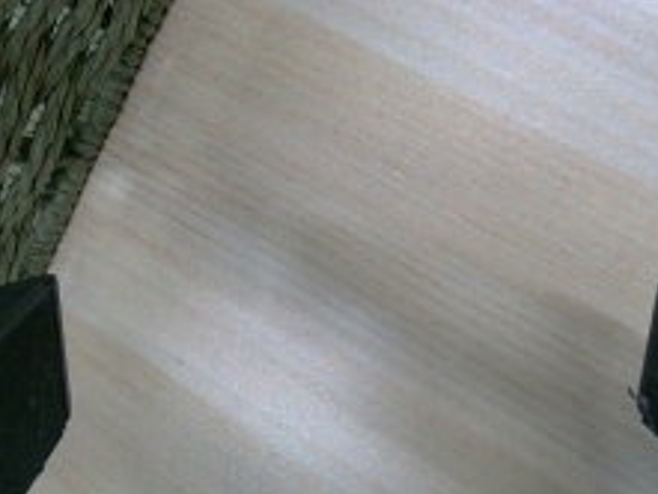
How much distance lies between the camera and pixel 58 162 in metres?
0.133

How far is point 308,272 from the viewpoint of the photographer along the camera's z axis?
0.137 metres

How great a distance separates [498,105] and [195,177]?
0.065m

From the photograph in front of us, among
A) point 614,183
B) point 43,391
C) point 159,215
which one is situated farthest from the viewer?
point 159,215

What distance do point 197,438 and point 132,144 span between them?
0.225ft

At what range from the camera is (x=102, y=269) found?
149 millimetres

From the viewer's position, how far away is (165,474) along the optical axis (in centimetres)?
14.9

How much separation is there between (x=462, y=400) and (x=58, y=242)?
97mm

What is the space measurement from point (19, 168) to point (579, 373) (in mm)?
115

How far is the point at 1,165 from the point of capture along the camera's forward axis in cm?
11.8

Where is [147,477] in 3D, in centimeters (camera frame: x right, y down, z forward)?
(-4.3, 5.5, 15.0)

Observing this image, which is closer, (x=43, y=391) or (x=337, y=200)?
(x=43, y=391)

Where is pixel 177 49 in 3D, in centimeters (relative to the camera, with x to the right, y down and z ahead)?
(-3.3, -4.3, 14.0)

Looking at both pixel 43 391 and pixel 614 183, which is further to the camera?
pixel 614 183

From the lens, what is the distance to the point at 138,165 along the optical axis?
14.4 cm

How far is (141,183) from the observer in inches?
5.69

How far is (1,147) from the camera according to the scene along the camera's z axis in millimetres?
116

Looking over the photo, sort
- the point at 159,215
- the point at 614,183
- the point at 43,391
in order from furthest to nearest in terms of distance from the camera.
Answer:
the point at 159,215 → the point at 614,183 → the point at 43,391

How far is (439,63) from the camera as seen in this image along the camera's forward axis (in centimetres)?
12.8

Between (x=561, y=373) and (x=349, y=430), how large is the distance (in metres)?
0.044

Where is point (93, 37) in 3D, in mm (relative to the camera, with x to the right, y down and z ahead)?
(-45, -40, 122)

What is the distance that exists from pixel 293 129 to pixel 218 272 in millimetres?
35

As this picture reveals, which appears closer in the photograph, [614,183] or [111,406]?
[614,183]
